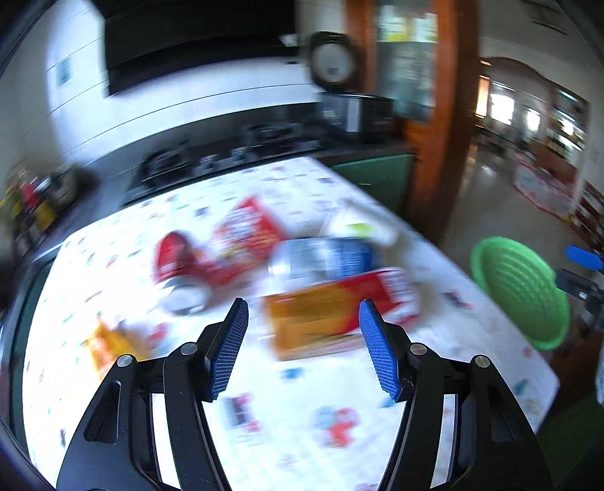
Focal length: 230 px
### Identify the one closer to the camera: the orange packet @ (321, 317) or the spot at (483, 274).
The orange packet @ (321, 317), it seems.

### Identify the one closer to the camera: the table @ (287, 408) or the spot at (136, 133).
The table @ (287, 408), it seems.

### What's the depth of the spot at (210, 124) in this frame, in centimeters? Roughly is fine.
Depth: 90 cm.

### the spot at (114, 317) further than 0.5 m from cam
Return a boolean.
false

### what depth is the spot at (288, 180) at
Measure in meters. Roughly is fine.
I'd say 0.52 m.

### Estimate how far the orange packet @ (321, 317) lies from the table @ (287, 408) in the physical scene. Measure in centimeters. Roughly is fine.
They're about 9 cm apart.

